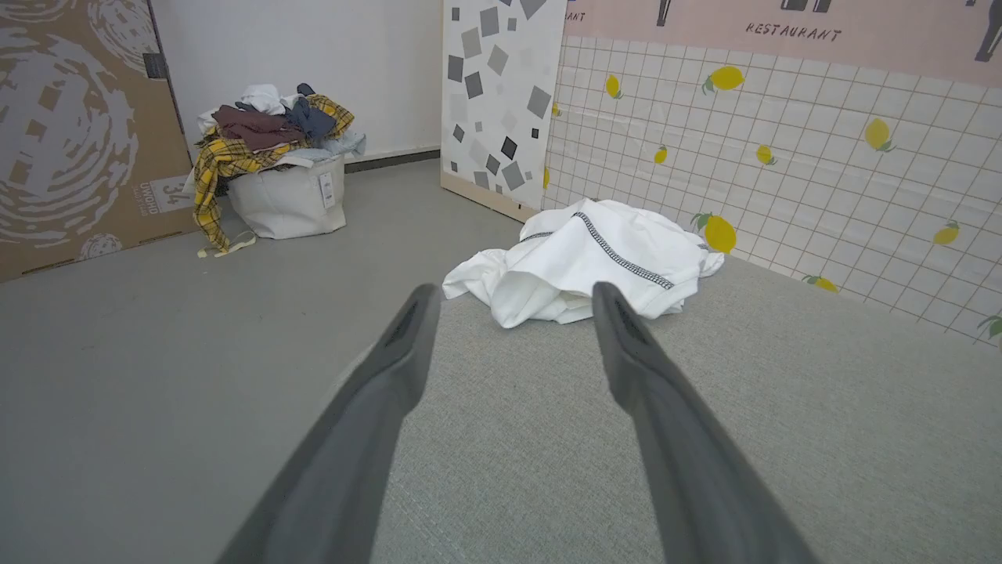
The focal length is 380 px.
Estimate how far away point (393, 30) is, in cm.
167.8
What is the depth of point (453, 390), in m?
0.295
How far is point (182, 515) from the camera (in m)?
0.560
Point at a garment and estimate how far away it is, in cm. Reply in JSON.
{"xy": [592, 241], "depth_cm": 36.6}
